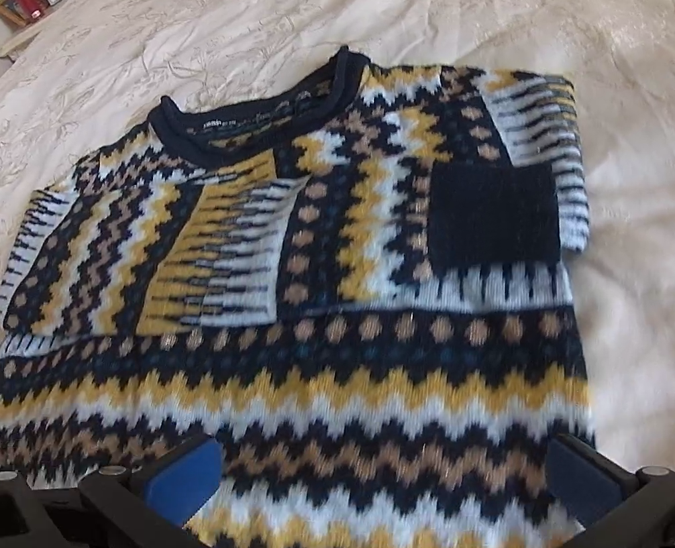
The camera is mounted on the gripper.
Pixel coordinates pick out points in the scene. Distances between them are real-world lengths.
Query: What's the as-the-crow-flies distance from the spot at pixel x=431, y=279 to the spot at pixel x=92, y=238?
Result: 25.1 centimetres
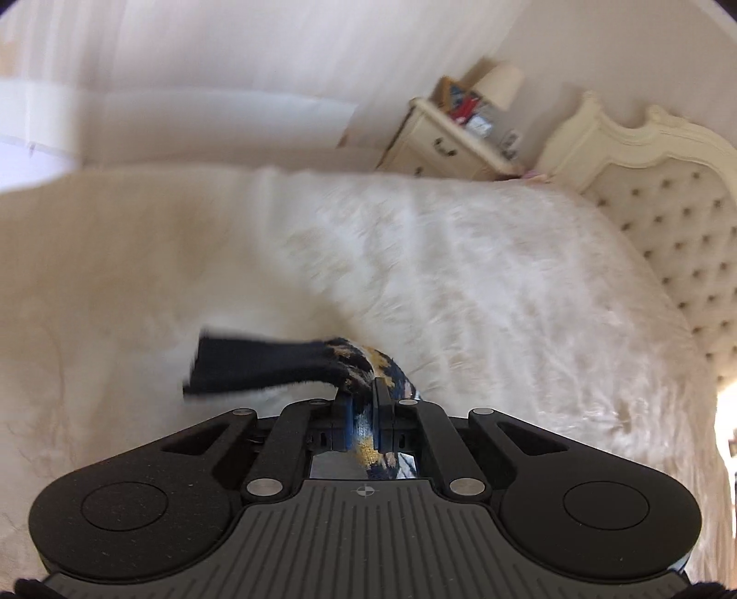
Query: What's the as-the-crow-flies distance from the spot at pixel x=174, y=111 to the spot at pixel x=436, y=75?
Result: 113.9 centimetres
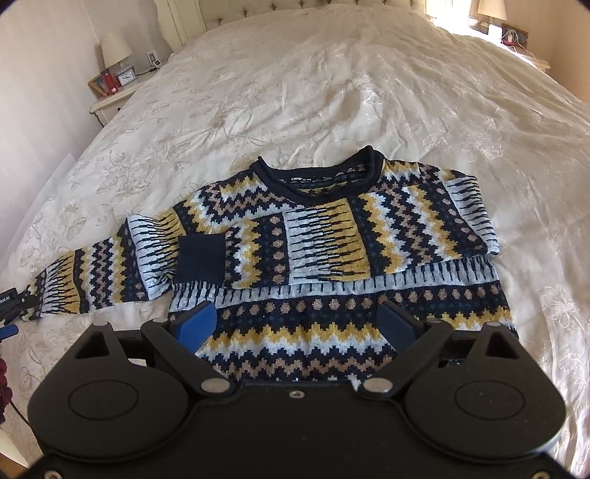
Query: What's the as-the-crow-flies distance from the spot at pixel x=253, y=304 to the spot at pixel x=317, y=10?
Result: 138.7 centimetres
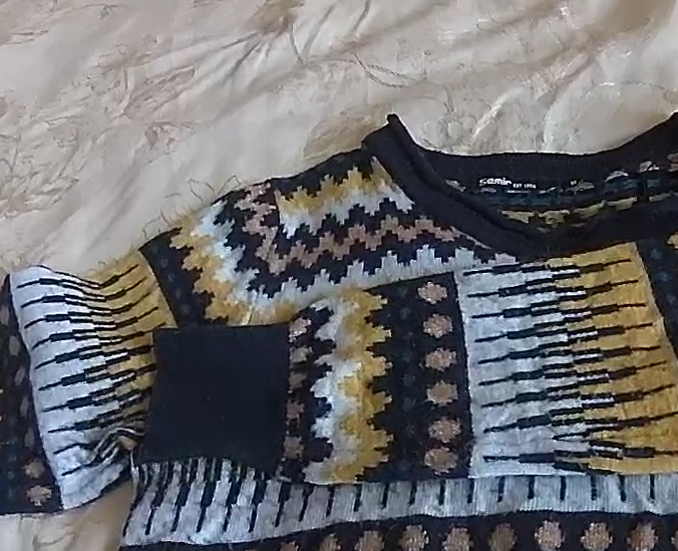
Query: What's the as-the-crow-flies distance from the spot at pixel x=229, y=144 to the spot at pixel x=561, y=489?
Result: 29.6 centimetres
